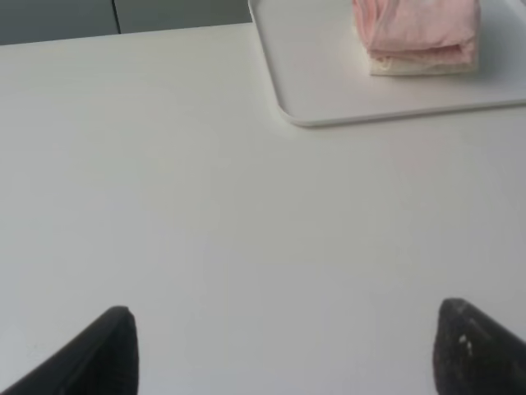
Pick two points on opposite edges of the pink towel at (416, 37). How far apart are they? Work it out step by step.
Physical span ≈ 12.8 cm
Opposite edges: (359, 37), (477, 37)
Span in pixels = 477 - 359 = 118 px
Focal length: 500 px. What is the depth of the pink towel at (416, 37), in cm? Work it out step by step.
Depth = focal length * physical span / span in pixels = 500 * 12.8 / 118 = 54.2 cm
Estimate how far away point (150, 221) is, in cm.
46.0
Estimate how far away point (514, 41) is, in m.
0.672
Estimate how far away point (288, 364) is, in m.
0.385
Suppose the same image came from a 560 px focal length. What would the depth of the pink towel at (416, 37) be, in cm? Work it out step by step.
Depth = focal length * physical span / span in pixels = 560 * 12.8 / 118 = 60.7 cm
